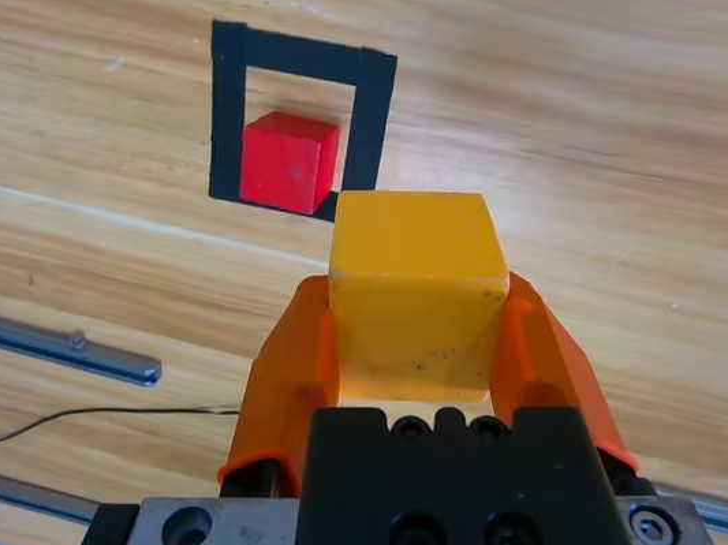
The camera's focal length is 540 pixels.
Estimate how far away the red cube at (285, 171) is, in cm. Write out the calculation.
True size ≈ 5.2 cm
Opposite edges: (279, 208), (296, 115)
Size in pixels = √((296 − 279)² + (208 − 115)²) = 95 px
Distance = focal length × true size ÷ size in pixels = 540 × 5.2 ÷ 95 = 29.6 cm
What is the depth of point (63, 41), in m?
0.30
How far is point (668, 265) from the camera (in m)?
0.30
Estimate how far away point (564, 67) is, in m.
0.27
